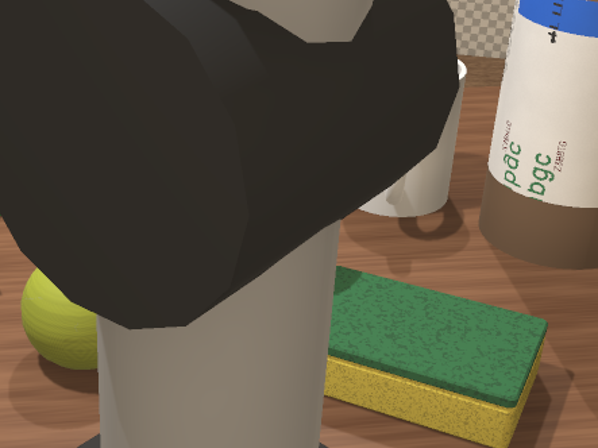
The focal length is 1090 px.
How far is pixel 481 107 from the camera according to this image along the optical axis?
85.0cm

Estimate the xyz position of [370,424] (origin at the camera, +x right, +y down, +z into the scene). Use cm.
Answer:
(3.3, 9.2, 50.4)

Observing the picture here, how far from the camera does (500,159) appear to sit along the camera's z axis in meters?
0.641

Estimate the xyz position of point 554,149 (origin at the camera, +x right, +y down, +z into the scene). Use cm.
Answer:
(13.8, -4.1, 61.0)

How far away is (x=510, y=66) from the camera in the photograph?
62.0 centimetres

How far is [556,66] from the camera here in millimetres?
591

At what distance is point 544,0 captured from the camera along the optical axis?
1.917ft

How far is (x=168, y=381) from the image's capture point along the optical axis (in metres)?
0.322

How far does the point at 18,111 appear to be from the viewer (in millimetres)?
288

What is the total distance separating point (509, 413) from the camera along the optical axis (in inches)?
19.01

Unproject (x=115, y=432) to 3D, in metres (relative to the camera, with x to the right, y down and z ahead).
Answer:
(-0.059, 0.068, 0.347)

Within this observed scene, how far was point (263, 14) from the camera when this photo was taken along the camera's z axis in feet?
0.872
